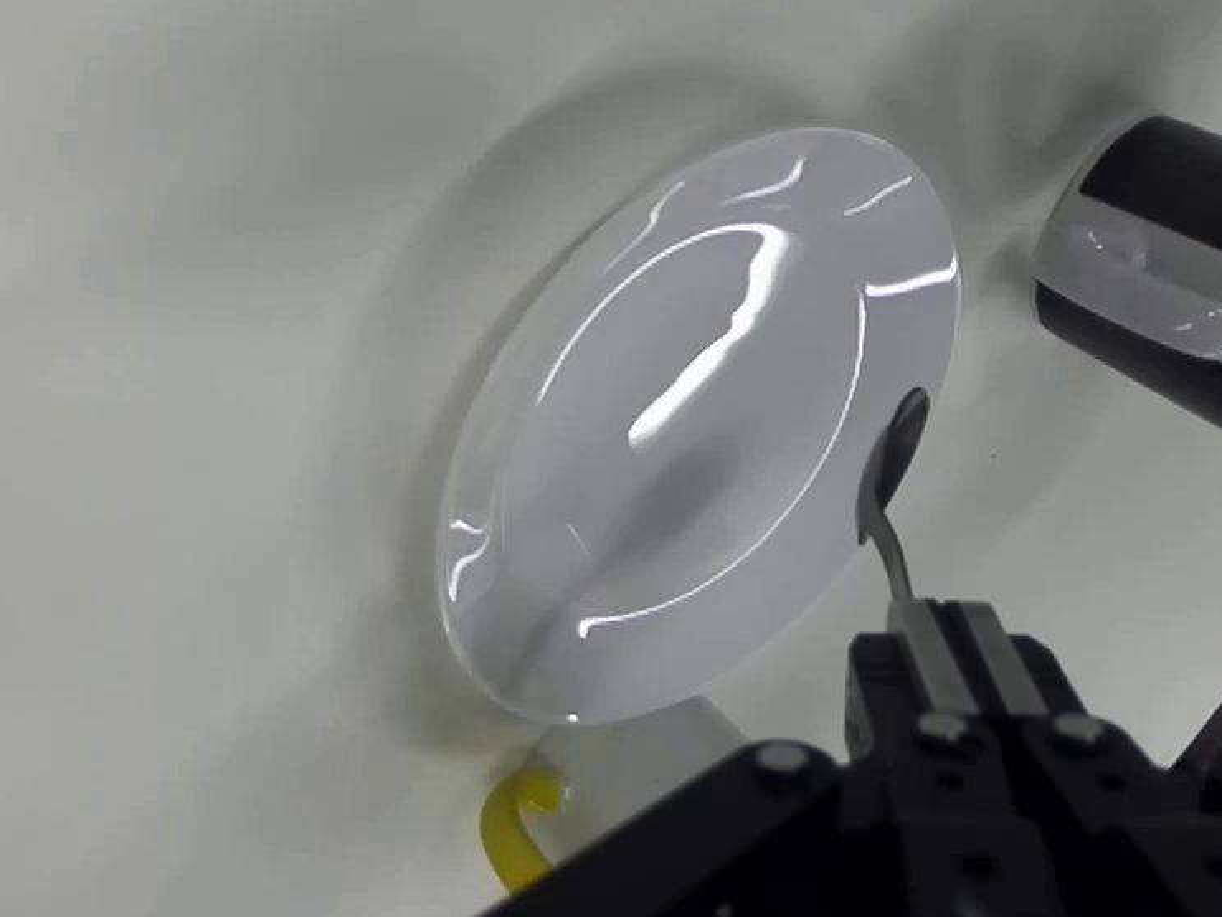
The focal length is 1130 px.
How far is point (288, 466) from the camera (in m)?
0.249
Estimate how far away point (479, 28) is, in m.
0.223
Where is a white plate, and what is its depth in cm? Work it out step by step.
Position in the image: (734, 329)
Opposite edges: (538, 718), (843, 131)
Size in the image = √((843 − 538)² + (718 − 131)²) = 662 px
Real size ≈ 18.6 cm
Depth = focal length × real size ÷ size in the image = 1130 × 18.6 ÷ 662 = 31.7 cm
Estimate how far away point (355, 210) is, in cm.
22.7
